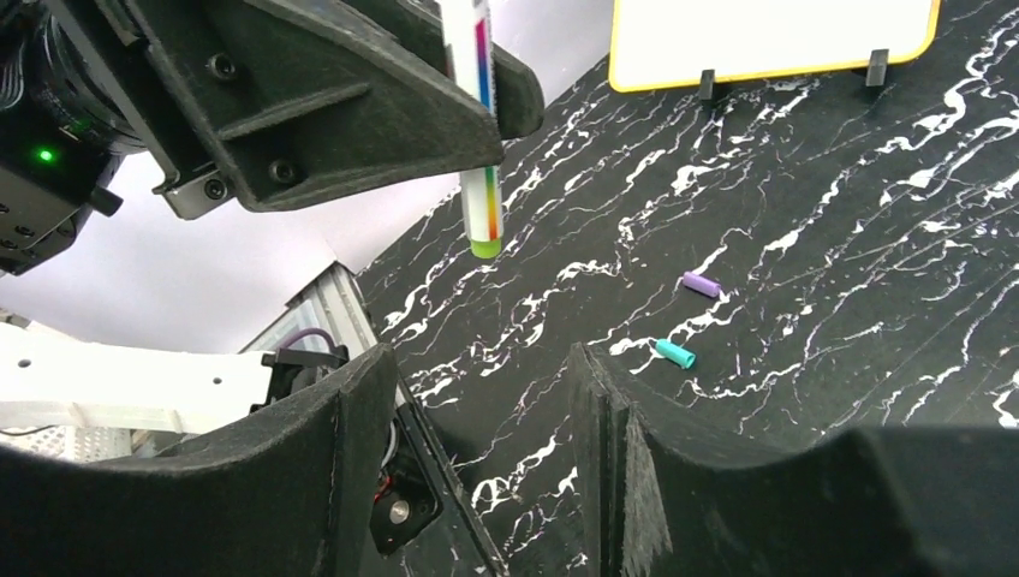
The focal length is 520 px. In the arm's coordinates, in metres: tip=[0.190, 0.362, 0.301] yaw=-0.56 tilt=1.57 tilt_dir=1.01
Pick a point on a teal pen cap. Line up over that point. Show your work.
Teal pen cap: at (669, 351)
Going straight down, the gripper lands at: (694, 555)
Offset right in the picture ~ 0.019 m, after correcting for the viewing angle (in raw pixels, the point is left of the landing spot)
Offset up in the picture ~ 0.147 m
Picture right, in the arm's axes = (cos(yaw), sin(yaw)) = (cos(-0.56), sin(-0.56)) = (0.847, -0.531)
Picture up, in the arm's axes = (-sin(yaw), cos(yaw)) = (0.531, 0.847)
Move = offset right * picture right + offset up * picture up = 0.019 * (0.847, -0.531) + 0.147 * (0.531, 0.847) = (0.094, 0.114) m
Goal = tip + move = (0.190, 0.362) + (0.094, 0.114) = (0.284, 0.476) m
Distance to move = sqrt(0.094**2 + 0.114**2) = 0.148 m
Already lined up (within 0.02 m)? 0.148 >= 0.02, so no
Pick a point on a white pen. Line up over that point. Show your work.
White pen: at (478, 84)
Going straight down, the gripper lands at: (694, 555)
Offset right in the picture ~ 0.033 m, after correcting for the viewing angle (in raw pixels, the point is left of the landing spot)
Offset up in the picture ~ 0.026 m
Picture right, in the arm's axes = (cos(yaw), sin(yaw)) = (cos(-0.56), sin(-0.56)) = (0.847, -0.531)
Picture up, in the arm's axes = (-sin(yaw), cos(yaw)) = (0.531, 0.847)
Move = offset right * picture right + offset up * picture up = 0.033 * (0.847, -0.531) + 0.026 * (0.531, 0.847) = (0.042, 0.004) m
Goal = tip + move = (0.190, 0.362) + (0.042, 0.004) = (0.232, 0.366) m
Distance to move = sqrt(0.042**2 + 0.004**2) = 0.042 m
Already lined up (within 0.02 m)? 0.042 >= 0.02, so no
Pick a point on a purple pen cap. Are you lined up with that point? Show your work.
Purple pen cap: at (695, 281)
Going straight down, the gripper lands at: (694, 555)
Offset right in the picture ~ 0.053 m
Offset up in the picture ~ 0.206 m
Picture right, in the arm's axes = (cos(yaw), sin(yaw)) = (cos(-0.56), sin(-0.56)) = (0.847, -0.531)
Picture up, in the arm's axes = (-sin(yaw), cos(yaw)) = (0.531, 0.847)
Move = offset right * picture right + offset up * picture up = 0.053 * (0.847, -0.531) + 0.206 * (0.531, 0.847) = (0.154, 0.146) m
Goal = tip + move = (0.190, 0.362) + (0.154, 0.146) = (0.344, 0.508) m
Distance to move = sqrt(0.154**2 + 0.146**2) = 0.212 m
Lined up (within 0.02 m)? 0.212 >= 0.02, so no
